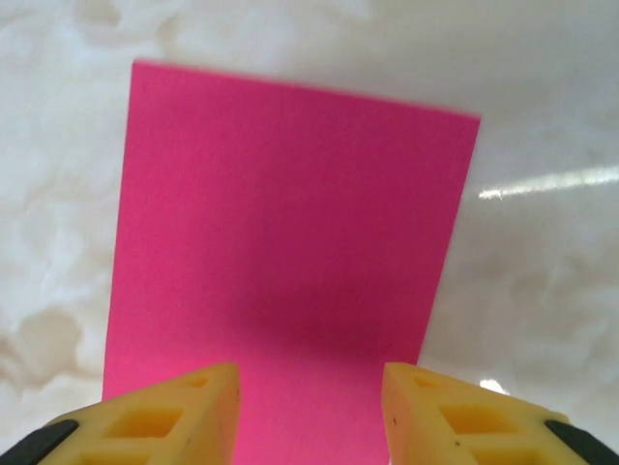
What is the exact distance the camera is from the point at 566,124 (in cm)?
8.8

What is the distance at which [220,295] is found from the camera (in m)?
0.111

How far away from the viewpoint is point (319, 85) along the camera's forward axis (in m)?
0.097

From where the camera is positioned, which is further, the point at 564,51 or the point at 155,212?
the point at 155,212

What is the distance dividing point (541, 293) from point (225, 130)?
9.2 centimetres

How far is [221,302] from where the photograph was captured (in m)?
0.112

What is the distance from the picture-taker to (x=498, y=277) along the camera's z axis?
9.7 cm

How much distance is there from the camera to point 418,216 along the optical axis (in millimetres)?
98

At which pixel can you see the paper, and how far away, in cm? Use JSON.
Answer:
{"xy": [290, 243], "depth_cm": 10.5}

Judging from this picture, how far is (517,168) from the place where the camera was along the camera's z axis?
92mm

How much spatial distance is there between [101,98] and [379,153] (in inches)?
3.18

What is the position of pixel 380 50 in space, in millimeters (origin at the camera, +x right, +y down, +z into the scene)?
(17, -46, 93)

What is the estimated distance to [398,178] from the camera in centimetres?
9.7

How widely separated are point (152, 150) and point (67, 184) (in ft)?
0.102

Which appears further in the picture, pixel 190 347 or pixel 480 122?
pixel 190 347

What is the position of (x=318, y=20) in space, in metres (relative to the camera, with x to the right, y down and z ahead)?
(0.002, -0.054, 0.095)
